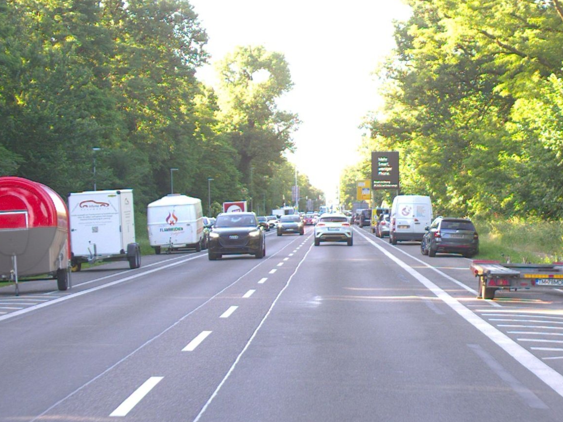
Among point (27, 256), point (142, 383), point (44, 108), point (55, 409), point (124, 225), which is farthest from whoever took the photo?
point (44, 108)

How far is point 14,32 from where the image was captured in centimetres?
7214

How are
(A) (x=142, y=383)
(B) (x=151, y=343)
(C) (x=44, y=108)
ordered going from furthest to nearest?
(C) (x=44, y=108), (B) (x=151, y=343), (A) (x=142, y=383)

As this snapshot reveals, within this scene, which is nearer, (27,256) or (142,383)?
(142,383)

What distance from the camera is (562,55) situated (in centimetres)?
7304

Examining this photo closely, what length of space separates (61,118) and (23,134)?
5.66 ft

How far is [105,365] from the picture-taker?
55.8 ft

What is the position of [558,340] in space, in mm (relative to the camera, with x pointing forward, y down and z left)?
(20233, 1569, -3361)

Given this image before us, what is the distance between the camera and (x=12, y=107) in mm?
72256

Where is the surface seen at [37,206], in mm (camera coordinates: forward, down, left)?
(35651, -85, 5136)

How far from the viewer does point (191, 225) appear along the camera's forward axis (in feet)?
238

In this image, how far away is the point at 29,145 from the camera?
71.7 m

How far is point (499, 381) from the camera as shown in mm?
15305

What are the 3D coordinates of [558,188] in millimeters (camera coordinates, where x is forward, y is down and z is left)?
(79239, -1062, -13150)

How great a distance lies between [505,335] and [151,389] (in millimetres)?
7879

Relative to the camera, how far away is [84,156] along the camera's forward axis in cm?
7386

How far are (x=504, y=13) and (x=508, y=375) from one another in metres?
61.3

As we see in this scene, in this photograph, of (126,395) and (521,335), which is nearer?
(126,395)

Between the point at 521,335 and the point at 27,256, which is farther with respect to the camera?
the point at 27,256

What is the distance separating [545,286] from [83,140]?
4925cm

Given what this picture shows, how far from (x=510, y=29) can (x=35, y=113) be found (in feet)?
68.2

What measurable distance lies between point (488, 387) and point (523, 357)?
327 centimetres

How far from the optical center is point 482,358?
17.7m
